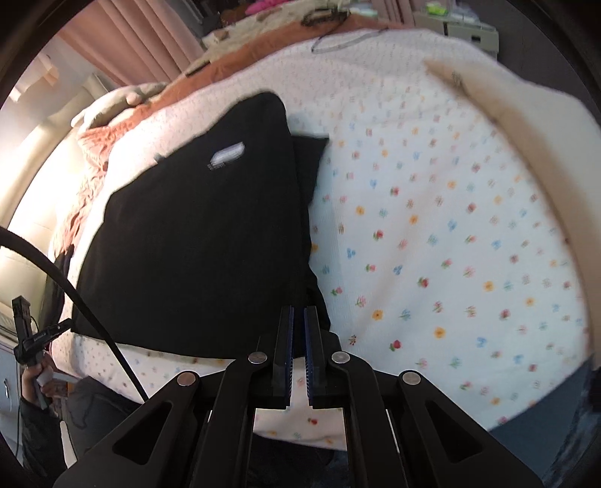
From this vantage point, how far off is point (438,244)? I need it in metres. 0.184m.
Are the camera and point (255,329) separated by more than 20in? Nope.
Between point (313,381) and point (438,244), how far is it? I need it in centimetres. 17.2cm.
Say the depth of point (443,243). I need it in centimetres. 18.3cm.
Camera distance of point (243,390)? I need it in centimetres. 6.2cm.
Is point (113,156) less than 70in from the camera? Yep.
